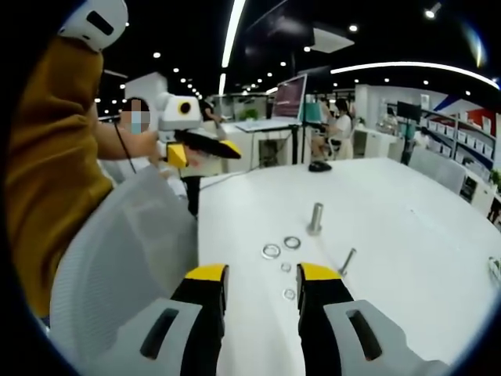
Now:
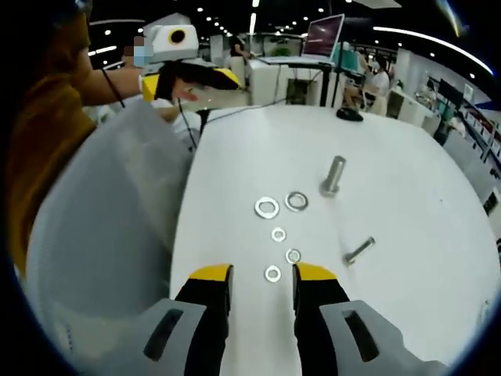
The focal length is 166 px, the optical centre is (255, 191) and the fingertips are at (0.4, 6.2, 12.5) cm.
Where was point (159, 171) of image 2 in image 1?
[164, 233]
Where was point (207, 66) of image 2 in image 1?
[211, 137]
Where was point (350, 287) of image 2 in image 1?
[349, 290]
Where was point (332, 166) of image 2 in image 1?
[313, 211]
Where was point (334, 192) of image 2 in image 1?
[319, 230]
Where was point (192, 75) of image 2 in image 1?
[198, 144]
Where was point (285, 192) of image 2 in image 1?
[281, 237]
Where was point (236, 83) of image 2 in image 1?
[237, 153]
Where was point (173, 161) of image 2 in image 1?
[176, 223]
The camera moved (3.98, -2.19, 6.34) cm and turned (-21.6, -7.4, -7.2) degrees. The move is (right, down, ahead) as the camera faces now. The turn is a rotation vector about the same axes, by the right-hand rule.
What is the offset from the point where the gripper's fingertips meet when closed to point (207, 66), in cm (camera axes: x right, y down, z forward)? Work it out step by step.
Same point in image 1: (211, 137)
Lens distortion: too large to triangulate
Depth by eye ≈ 16.7 cm
Right of the camera ≈ -6.5 cm
Down from the camera ≈ -16.6 cm
Offset = (right, down, depth) - fingertips = (-6.5, -16.6, 16.7) - (0.4, 6.2, 12.5) = (-6.9, -22.8, 4.2) cm
Between the fingers? no
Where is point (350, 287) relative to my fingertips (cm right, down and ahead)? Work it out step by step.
Same point in image 1: (349, 290)
Lens distortion: too large to triangulate
Depth by eye ≈ 14.9 cm
Right of the camera ≈ 11.2 cm
Down from the camera ≈ 11.4 cm
Offset = (right, down, depth) - fingertips = (11.2, 11.4, 14.9) - (0.4, 6.2, 12.5) = (10.8, 5.2, 2.4) cm
Between the fingers? no
